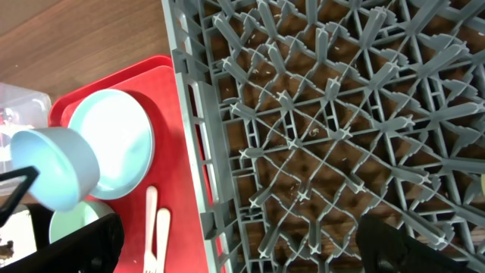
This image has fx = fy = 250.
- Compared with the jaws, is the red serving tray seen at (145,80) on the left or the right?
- Left.
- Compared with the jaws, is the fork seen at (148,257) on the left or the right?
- Left.
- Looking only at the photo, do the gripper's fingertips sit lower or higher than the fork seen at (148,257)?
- Higher.
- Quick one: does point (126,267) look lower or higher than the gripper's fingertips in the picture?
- Lower.
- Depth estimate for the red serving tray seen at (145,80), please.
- 16.1 in.
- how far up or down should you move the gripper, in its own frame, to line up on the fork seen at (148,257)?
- 10.6 in down.
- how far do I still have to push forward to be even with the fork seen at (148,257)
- 8.0 in.
